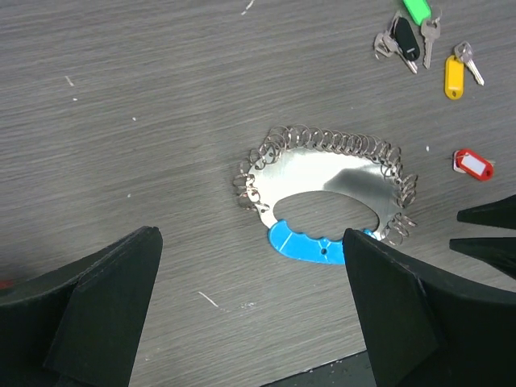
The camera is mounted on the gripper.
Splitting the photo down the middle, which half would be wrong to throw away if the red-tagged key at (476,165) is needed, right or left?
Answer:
right
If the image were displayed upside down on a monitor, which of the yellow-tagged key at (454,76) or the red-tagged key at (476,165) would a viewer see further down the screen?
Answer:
the yellow-tagged key
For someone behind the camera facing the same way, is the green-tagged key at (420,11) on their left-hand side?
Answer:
no
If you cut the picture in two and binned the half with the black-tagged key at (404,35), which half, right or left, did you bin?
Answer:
right
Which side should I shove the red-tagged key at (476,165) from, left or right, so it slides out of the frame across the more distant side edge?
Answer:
right
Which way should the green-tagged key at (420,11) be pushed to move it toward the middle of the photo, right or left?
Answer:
left
